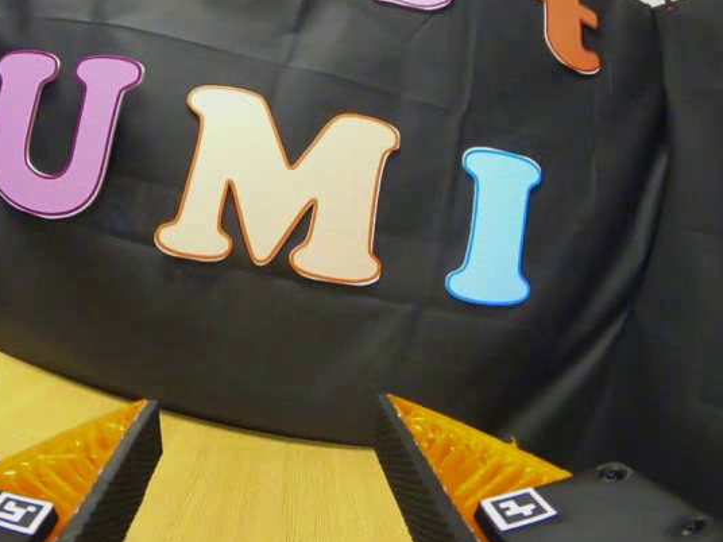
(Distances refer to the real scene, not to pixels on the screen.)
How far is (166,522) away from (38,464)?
43.7 cm

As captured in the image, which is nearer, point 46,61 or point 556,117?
point 46,61

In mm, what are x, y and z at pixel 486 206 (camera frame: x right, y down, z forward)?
(225, -121, 743)

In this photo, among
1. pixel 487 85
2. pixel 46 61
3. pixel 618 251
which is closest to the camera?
pixel 46 61

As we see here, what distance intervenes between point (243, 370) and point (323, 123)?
1.544 ft

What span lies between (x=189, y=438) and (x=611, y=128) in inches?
42.68

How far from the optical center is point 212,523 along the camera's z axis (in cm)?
42.6

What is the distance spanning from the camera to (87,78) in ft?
1.699

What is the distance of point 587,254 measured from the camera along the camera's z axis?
81.7cm

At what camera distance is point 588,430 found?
0.944 meters

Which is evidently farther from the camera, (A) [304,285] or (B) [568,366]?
(B) [568,366]

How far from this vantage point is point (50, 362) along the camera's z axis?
0.611 m

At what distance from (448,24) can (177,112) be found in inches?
21.81

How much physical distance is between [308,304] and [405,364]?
20.8cm

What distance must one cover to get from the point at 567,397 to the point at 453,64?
0.854 meters

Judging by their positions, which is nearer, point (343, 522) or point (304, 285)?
point (343, 522)

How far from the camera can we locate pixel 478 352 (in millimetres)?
758

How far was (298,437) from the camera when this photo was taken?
2.321 feet

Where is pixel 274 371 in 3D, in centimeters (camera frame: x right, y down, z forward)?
(-13.4, 18.7, 67.5)

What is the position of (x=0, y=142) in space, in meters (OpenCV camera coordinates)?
(-0.597, -0.230, 0.506)

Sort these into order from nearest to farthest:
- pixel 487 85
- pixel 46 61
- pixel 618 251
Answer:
pixel 46 61, pixel 487 85, pixel 618 251

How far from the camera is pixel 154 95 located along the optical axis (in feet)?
1.875

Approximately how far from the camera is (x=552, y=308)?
80.2cm
